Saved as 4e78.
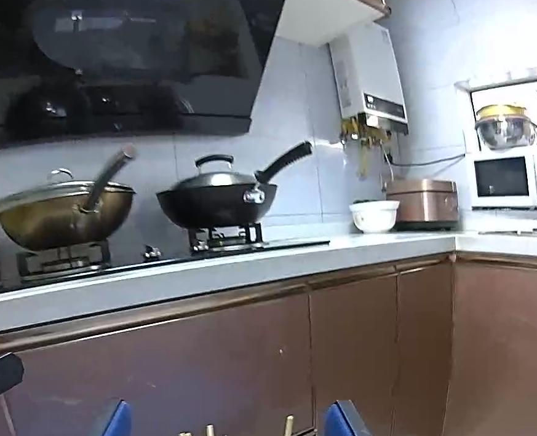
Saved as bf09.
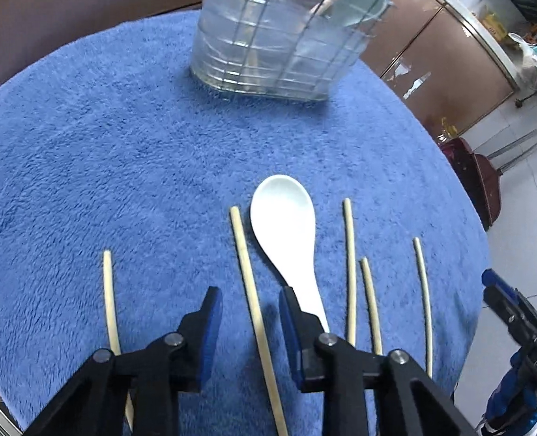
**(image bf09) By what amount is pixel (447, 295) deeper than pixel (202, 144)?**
4.2 cm

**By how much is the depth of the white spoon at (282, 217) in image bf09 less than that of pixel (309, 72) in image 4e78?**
139.8 cm

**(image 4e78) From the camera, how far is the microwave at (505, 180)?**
136.1 cm

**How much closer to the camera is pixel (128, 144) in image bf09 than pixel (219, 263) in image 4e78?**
47.1 cm

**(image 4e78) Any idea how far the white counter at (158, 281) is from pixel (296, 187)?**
97.1 cm

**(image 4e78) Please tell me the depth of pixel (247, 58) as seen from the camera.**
109.5 cm

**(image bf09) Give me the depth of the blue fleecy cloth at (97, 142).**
13.5 cm

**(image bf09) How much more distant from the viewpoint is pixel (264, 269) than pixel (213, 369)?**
3.2 cm

